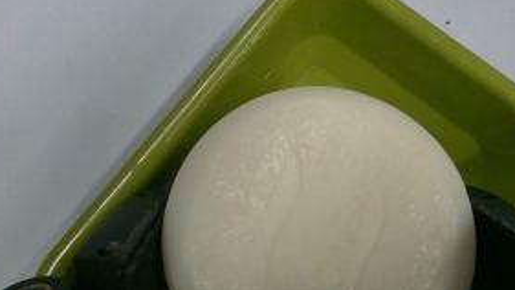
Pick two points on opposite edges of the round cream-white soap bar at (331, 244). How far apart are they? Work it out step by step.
Physical size ≈ 6.0 cm
Edge pixels: (164, 244), (473, 244)
Apparent size = 473 - 164 = 309 px
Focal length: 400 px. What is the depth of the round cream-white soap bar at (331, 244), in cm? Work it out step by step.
Distance from the camera = focal length · physical size / apparent size = 400 · 6.0 / 309 = 7.8 cm
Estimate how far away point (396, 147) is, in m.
0.077
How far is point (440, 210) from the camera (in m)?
0.076
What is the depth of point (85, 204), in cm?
13.5
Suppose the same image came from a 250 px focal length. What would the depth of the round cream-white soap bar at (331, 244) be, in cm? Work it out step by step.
Distance from the camera = focal length · physical size / apparent size = 250 · 6.0 / 309 = 4.9 cm
